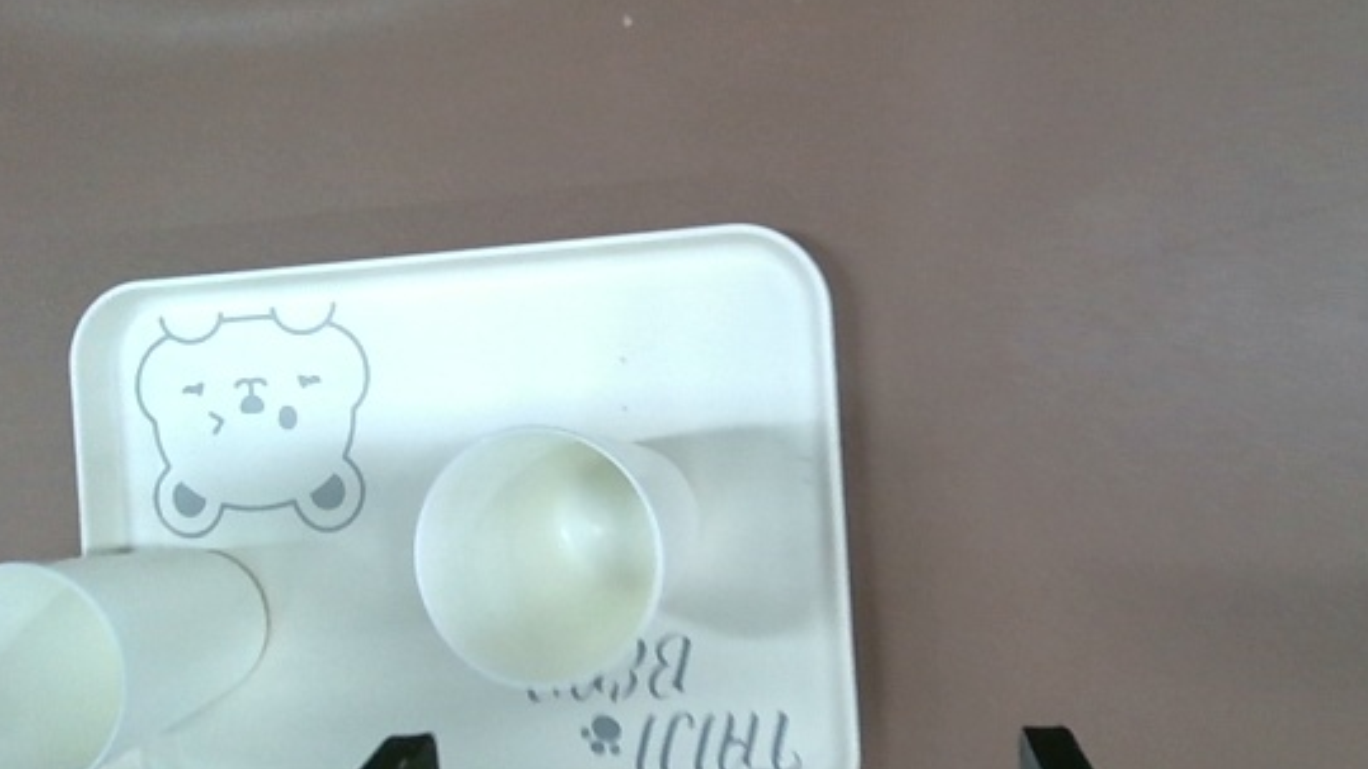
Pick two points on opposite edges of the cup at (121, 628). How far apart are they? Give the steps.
True span ≈ 6.9 cm
Edge pixels: (121, 554), (121, 752)
Span in the image = 752 - 554 = 198 px
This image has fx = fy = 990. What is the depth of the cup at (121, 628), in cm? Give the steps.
Depth = focal length × true span / span in the image = 990 × 6.9 / 198 = 34.5 cm
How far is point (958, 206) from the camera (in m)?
0.35
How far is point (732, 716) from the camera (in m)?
0.36
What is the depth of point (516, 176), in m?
0.37
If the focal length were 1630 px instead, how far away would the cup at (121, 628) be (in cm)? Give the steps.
Depth = focal length × true span / span in the image = 1630 × 6.9 / 198 = 56.8 cm
